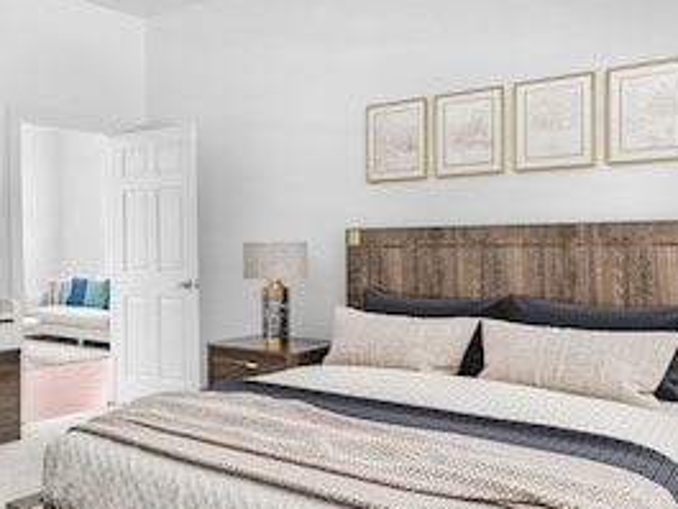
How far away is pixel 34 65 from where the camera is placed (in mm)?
4758

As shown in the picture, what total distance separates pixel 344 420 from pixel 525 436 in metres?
0.56

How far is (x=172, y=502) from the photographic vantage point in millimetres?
2007

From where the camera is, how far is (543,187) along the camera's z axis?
377 centimetres

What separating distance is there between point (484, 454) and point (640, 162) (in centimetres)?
200

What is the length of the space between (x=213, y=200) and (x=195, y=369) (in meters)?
1.19

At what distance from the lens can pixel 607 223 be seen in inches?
138

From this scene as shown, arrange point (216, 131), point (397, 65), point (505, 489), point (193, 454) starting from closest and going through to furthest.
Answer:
point (505, 489)
point (193, 454)
point (397, 65)
point (216, 131)

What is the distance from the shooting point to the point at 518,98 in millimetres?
3847

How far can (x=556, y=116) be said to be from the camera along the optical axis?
3.73m

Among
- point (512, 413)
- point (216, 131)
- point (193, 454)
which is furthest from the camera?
point (216, 131)

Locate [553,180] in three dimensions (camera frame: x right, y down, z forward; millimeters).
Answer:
(1049, -363, 3739)

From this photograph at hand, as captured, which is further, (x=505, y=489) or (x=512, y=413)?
(x=512, y=413)

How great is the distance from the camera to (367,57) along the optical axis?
437 centimetres

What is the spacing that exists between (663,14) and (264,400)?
2.50m

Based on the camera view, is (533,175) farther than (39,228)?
No

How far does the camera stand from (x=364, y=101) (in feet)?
14.4

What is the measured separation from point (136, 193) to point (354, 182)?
1.78 metres

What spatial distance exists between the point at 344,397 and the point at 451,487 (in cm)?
105

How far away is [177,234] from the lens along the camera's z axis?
5049 millimetres

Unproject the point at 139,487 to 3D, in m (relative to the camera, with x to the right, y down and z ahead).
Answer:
(-0.59, 0.68, 2.09)

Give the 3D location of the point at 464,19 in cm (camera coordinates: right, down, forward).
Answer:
(66, -126, 403)
